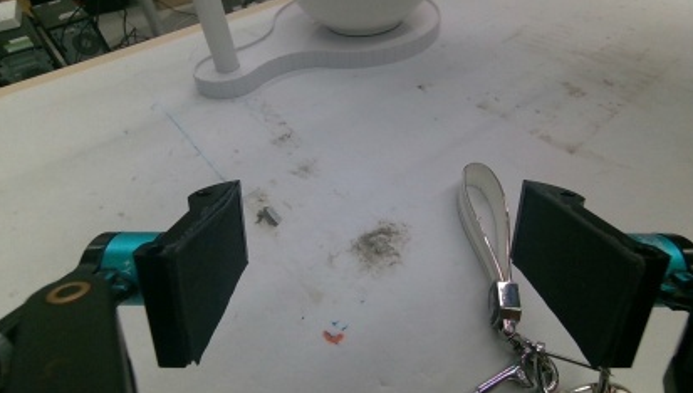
### Does the photo show a strap? Yes or no?
yes

### Say the depth of the surface at x=666, y=15. Give it in centimeters. Leave out the unit.
36.2

### Which has the larger depth value, the surface at x=34, y=26 or the surface at x=495, y=274?
surface at x=34, y=26

